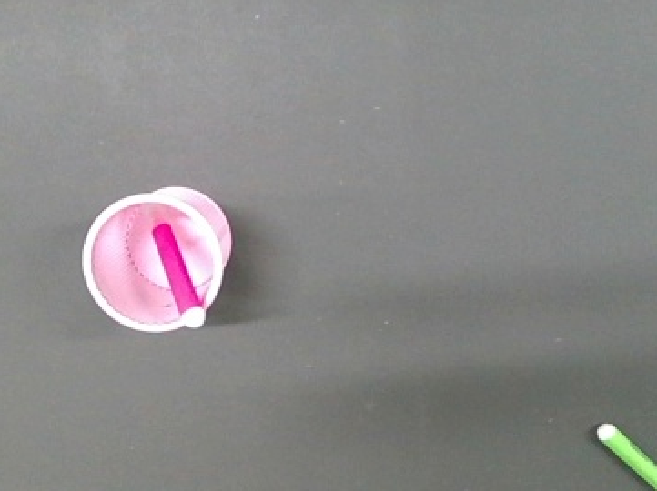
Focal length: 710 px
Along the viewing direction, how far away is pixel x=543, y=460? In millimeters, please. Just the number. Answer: 584
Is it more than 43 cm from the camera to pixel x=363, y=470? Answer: Yes
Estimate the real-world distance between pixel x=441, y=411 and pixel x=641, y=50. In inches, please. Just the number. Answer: 12.2
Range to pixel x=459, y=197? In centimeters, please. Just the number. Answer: 54.7
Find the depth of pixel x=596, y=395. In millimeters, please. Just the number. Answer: 577
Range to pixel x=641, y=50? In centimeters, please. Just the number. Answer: 53.5
